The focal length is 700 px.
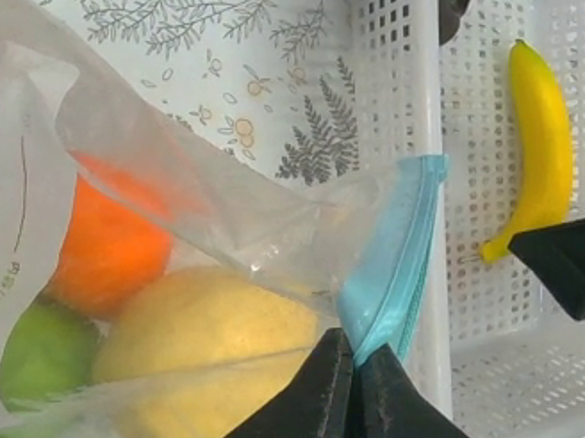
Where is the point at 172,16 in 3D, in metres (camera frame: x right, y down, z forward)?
(-0.063, -0.107, 0.385)

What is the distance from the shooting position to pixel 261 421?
9.3 cm

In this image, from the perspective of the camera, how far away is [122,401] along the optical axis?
26.0 cm

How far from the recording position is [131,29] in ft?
1.220

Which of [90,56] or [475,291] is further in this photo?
[475,291]

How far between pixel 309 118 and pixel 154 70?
0.101 metres

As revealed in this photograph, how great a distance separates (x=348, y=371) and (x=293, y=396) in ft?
0.054

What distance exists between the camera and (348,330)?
0.427 ft

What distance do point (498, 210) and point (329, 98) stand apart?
17.8 centimetres

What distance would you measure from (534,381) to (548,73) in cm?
23.1

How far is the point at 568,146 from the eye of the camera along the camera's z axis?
515 mm

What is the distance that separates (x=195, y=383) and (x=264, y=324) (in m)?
0.033

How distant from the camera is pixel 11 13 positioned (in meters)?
0.337

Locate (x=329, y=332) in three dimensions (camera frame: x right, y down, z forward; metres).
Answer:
(0.007, 0.023, 0.138)

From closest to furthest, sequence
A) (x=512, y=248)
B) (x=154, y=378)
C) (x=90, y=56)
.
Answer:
(x=154, y=378), (x=90, y=56), (x=512, y=248)

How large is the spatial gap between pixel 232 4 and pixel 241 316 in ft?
0.692

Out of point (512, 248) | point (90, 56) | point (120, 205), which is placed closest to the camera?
point (120, 205)

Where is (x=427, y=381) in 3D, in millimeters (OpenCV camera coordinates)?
(74, 89, 373)

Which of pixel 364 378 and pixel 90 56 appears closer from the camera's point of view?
pixel 364 378

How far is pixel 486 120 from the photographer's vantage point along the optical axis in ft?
1.722

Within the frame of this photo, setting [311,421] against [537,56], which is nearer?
[311,421]

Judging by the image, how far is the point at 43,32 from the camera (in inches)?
13.49

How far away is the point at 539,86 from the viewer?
1.679 feet
